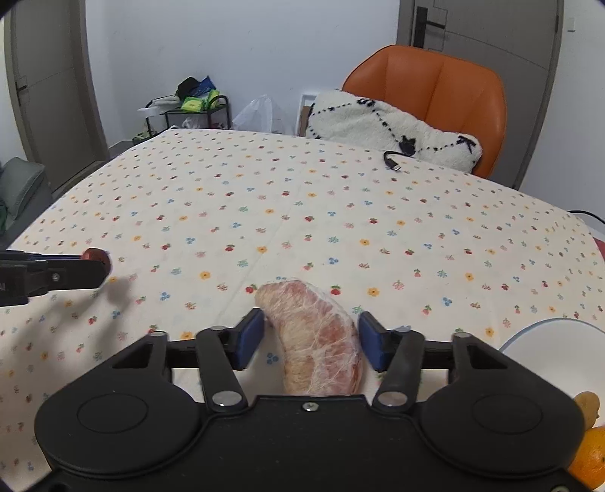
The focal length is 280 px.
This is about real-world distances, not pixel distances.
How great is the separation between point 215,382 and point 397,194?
26.5 cm

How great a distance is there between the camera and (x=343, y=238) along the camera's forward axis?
229 mm

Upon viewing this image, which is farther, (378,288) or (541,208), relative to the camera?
(541,208)

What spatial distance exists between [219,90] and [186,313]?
6.184 feet

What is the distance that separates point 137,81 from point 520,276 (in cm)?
260.7

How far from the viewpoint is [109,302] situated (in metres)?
0.170

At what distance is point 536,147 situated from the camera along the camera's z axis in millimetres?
1127

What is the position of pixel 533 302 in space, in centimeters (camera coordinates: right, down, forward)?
(18.6, 4.4, 17.9)

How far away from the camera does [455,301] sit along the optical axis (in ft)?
0.600

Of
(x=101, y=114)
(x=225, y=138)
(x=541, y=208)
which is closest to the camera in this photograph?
(x=541, y=208)

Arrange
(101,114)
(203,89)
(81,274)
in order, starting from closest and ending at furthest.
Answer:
(81,274) < (203,89) < (101,114)

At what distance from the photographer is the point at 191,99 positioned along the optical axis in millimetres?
1483

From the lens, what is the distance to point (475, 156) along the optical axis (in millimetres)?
549

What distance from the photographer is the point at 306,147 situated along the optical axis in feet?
1.193

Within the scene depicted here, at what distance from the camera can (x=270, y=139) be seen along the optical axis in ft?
1.255

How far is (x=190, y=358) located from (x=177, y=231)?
0.172 metres

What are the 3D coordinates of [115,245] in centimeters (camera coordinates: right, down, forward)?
(-17.9, -0.4, 21.4)

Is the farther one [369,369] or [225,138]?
[225,138]

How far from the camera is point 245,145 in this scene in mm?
365

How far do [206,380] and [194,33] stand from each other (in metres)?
2.083

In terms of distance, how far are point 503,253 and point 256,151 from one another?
1.027ft

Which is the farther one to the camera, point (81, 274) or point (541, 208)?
point (541, 208)

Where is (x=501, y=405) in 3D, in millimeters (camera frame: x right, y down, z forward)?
(43, 35, 45)
